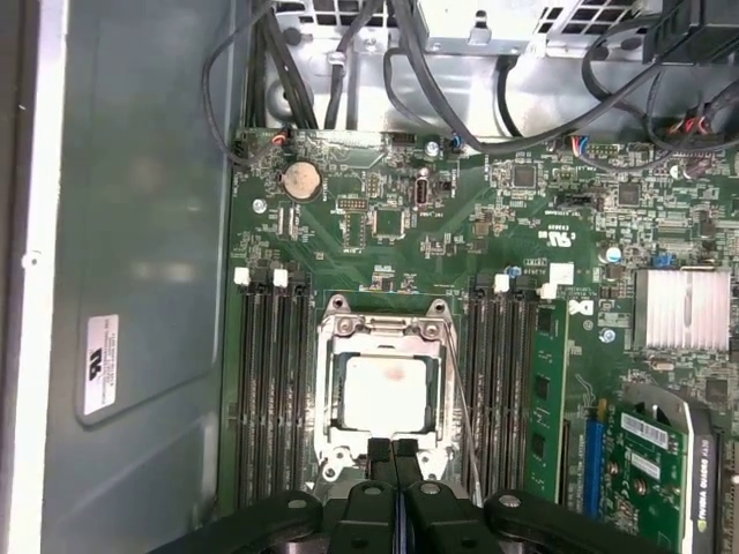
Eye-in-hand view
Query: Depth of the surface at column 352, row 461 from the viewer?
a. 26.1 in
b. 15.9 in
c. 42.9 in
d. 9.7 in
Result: d. 9.7 in
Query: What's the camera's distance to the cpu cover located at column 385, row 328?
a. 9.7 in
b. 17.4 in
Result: a. 9.7 in
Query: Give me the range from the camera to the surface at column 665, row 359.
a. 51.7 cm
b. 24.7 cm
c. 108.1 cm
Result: b. 24.7 cm
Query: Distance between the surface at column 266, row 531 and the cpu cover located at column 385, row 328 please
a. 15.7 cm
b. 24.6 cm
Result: a. 15.7 cm
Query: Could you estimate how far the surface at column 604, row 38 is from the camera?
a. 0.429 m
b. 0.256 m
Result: b. 0.256 m
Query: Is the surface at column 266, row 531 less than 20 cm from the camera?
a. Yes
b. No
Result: a. Yes
